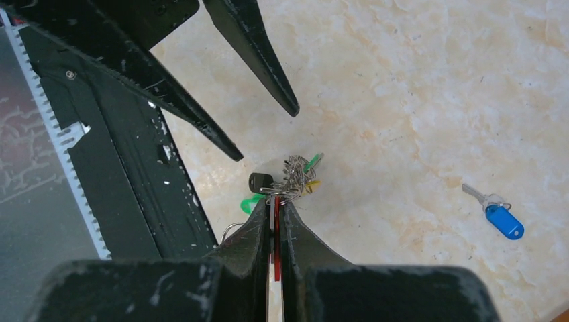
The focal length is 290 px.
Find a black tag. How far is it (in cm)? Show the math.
Pixel: (262, 180)
Endpoints: (249, 182), (272, 182)
Apparent size = 272 - 249 = 23 px
Actual size ~ 2.6 cm
Distance from the camera = focal length * actual size / apparent size = 290 * 2.6 / 23 = 32.8 cm
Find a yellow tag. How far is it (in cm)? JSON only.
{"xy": [313, 186], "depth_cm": 33.6}
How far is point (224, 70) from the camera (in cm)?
34.4
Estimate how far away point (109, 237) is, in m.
0.332
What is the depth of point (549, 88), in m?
0.337
